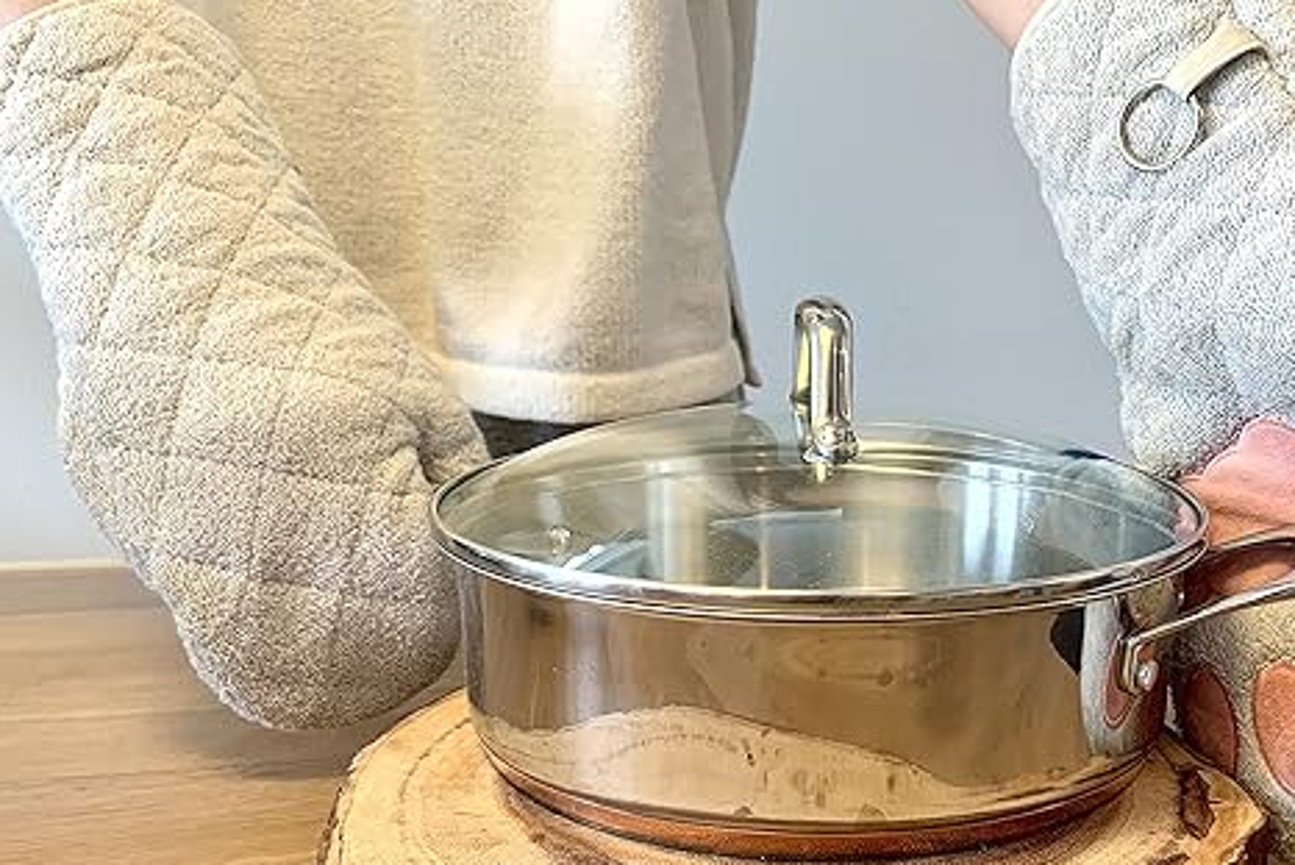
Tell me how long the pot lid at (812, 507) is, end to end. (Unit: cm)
26.3
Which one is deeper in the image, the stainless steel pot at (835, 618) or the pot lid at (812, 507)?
pot lid
